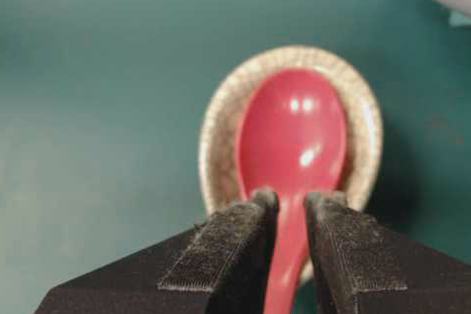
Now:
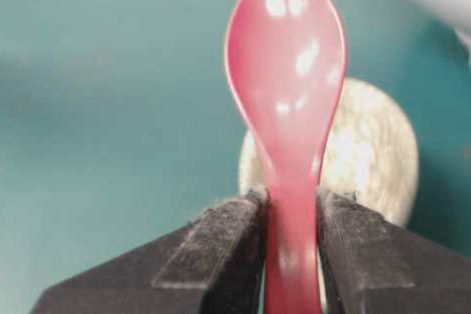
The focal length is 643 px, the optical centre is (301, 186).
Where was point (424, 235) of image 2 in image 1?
[384, 209]
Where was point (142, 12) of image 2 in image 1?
out of view
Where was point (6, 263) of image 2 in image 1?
out of view
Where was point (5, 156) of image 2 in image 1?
out of view
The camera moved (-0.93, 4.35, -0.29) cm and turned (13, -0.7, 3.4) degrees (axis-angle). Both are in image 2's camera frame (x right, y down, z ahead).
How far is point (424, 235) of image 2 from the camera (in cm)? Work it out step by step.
In image 1: (384, 209)
Lens distortion: small
With the camera's turn undone = (384, 209) rotated by (-13, 0.7, -3.4) degrees = (401, 353)
Disparity in y = 353 - 235 = 118 px
Pixels from centre = 353 - 186 = 167 px
Depth = (focal length * move down - pixels from centre * move ahead) / disparity = (643 * 4.35 - 167 * (-0.29)) / 118 = (2797.05 - (-48.43)) / 118 = 2845.48 / 118 = 24.1 cm
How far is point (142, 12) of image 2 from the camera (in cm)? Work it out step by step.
In image 1: out of view, so can't triangulate
Depth by eye: about 32.8 cm
